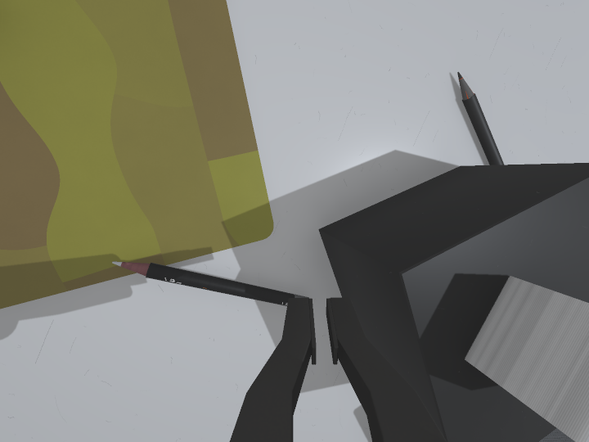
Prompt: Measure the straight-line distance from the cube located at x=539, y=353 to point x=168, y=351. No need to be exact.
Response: about 8 in

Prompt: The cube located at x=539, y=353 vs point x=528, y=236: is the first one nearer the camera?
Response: yes

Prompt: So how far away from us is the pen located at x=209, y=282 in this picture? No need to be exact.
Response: about 7 in

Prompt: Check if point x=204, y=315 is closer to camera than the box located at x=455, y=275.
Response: no

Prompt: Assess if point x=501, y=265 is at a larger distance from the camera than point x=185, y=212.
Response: no

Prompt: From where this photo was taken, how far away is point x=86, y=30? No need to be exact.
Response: about 6 in

